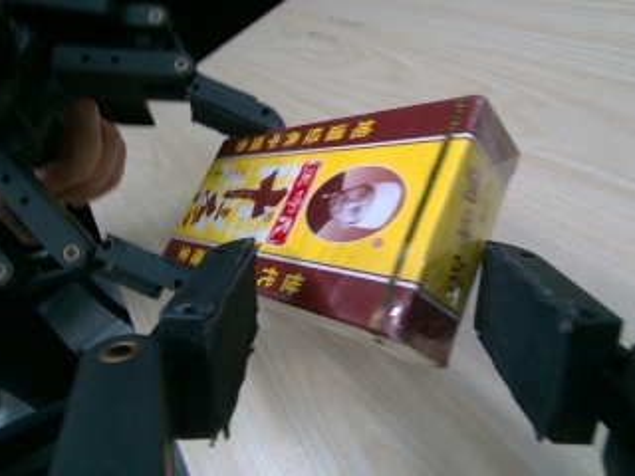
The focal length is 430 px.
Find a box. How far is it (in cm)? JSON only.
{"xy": [362, 193], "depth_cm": 11.4}
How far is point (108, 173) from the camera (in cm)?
20.4
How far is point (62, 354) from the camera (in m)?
0.427
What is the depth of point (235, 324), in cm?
8.0
